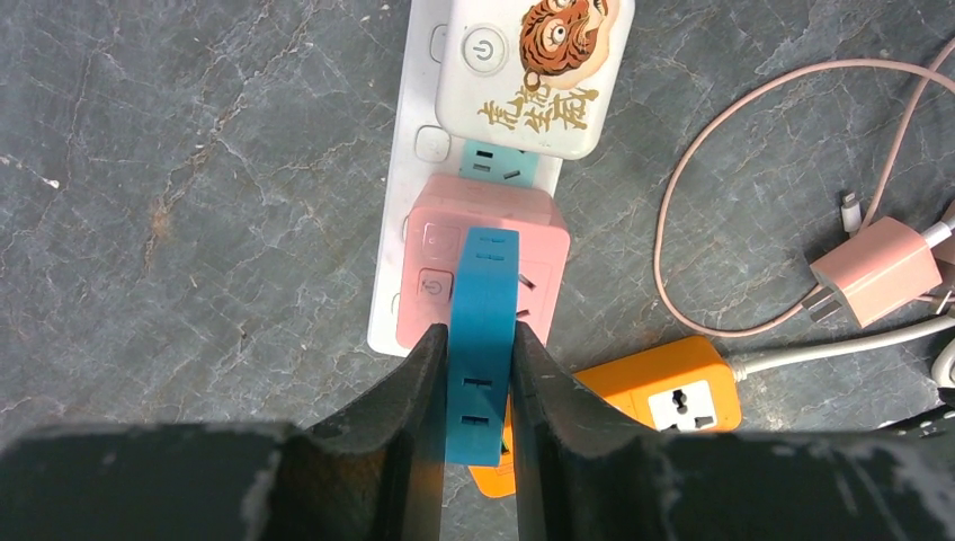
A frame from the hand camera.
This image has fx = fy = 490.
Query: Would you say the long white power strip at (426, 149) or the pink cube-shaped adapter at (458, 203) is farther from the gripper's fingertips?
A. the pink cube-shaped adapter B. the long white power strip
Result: B
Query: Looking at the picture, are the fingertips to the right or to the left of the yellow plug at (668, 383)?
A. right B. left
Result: B
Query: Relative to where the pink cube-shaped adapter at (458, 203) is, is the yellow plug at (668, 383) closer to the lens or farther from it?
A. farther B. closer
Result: A
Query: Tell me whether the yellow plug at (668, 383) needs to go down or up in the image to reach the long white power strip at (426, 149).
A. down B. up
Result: B
